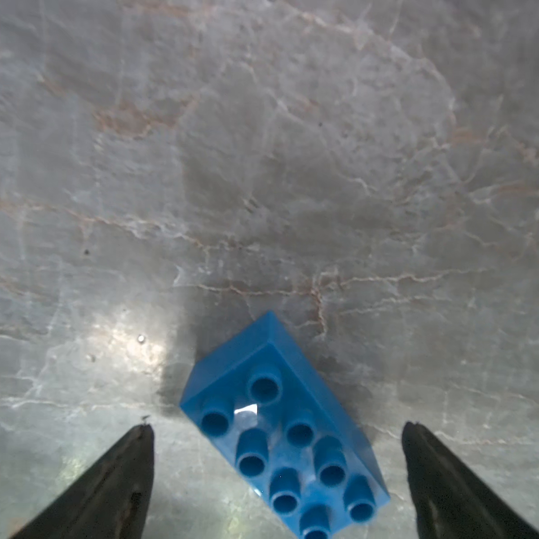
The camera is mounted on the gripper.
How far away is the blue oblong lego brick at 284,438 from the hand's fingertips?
1.4 cm
